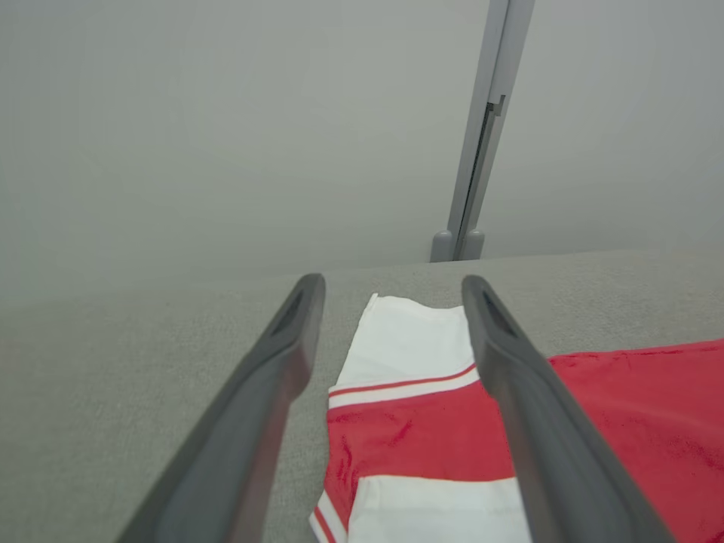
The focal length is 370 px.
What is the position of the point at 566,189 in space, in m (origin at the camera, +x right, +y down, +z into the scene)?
(0.419, -0.168, 0.706)

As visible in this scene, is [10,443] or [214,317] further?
[214,317]

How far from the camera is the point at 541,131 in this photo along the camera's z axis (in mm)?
627

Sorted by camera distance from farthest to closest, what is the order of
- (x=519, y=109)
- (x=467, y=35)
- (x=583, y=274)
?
(x=519, y=109) → (x=467, y=35) → (x=583, y=274)

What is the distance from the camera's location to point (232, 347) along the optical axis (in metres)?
0.338

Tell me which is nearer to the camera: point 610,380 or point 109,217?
point 610,380

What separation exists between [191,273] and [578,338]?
66.9 centimetres

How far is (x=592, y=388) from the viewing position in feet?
0.929

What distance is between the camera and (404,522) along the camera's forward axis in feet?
0.705

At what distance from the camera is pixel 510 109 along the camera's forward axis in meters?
0.601

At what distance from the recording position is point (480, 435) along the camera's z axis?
259 mm

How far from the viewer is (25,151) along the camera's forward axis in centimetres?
57.4

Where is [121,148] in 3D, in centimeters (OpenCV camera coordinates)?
(-36.3, -18.6, 58.6)

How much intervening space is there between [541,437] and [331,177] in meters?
0.620

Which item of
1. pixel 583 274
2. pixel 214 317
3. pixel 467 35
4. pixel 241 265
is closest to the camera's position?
pixel 214 317

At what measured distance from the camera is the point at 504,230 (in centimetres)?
76.2

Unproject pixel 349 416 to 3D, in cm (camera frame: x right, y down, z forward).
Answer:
(-0.8, 10.5, 27.3)

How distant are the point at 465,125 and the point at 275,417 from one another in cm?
63.4

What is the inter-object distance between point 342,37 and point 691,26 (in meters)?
0.588

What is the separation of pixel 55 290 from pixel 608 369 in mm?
889

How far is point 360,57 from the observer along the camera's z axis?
53.2 cm

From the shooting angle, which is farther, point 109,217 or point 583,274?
point 109,217

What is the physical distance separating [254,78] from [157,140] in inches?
7.05
